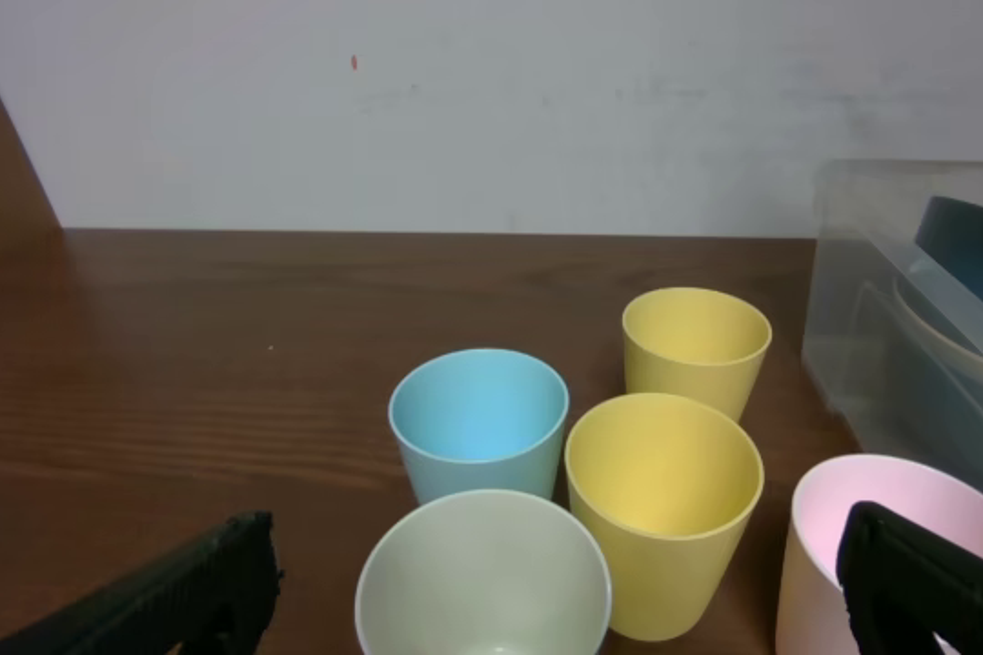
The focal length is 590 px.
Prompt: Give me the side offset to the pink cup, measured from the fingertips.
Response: Right: 13.7 centimeters

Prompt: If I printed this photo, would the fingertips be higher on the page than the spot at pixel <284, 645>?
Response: Yes

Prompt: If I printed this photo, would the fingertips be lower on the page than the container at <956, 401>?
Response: Yes

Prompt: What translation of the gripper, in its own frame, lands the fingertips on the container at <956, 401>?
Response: Right: 17.0 centimeters, down: 6.1 centimeters and forward: 13.4 centimeters

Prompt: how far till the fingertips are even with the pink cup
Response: 10.5 centimeters

